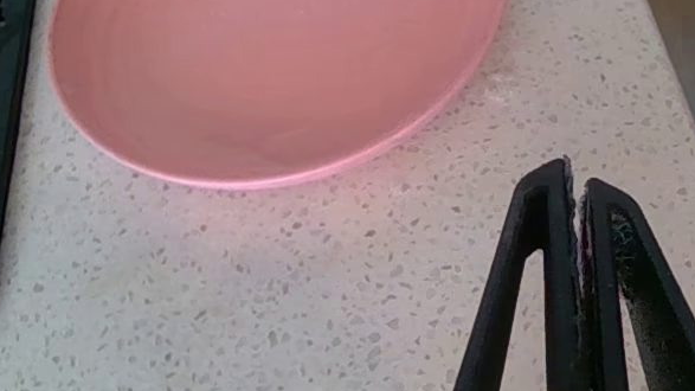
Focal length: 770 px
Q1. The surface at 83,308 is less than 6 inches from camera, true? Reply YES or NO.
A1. NO

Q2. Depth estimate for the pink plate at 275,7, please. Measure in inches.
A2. 15.0 inches

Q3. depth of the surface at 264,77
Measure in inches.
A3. 14.1 inches

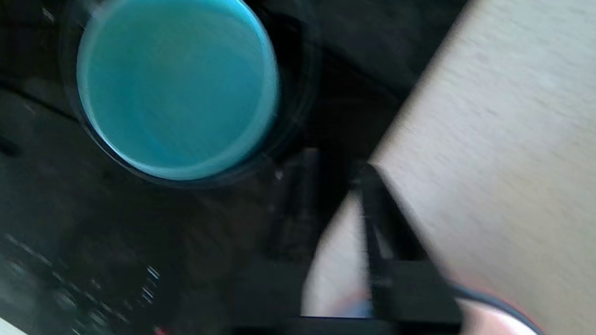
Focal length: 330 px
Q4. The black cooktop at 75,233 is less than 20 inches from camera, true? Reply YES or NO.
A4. YES

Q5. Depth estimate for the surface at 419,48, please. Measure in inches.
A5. 9.0 inches

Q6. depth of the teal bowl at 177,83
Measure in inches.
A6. 8.9 inches

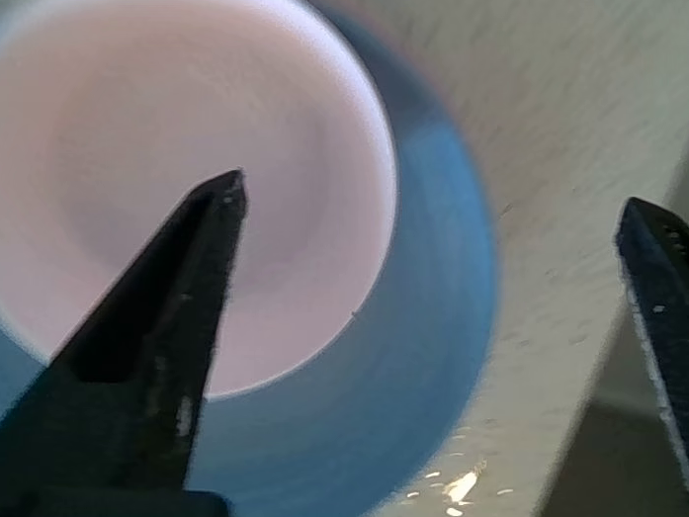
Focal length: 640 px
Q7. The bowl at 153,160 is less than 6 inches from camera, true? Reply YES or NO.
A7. NO

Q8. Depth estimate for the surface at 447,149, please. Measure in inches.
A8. 8.1 inches

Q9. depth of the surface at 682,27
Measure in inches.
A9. 8.6 inches

